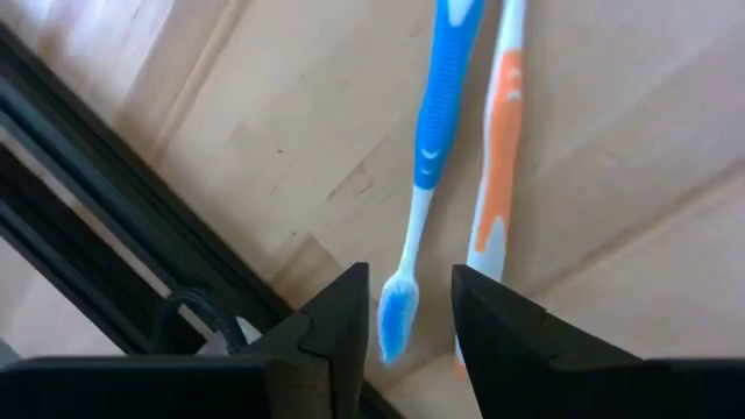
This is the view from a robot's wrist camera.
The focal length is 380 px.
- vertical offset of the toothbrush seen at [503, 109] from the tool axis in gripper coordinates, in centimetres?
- 4.6 cm up
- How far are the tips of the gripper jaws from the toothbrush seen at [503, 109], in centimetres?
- about 5.7 cm
